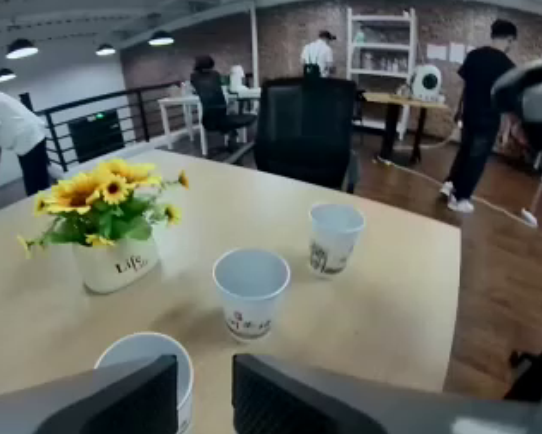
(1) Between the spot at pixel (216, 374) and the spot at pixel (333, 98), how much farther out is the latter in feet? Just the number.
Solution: 3.2
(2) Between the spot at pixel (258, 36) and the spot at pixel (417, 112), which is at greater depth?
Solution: spot at pixel (258, 36)
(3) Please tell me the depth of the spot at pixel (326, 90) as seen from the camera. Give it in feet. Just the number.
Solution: 4.0
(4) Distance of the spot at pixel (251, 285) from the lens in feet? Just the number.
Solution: 0.9
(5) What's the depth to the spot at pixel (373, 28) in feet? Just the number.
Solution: 11.3
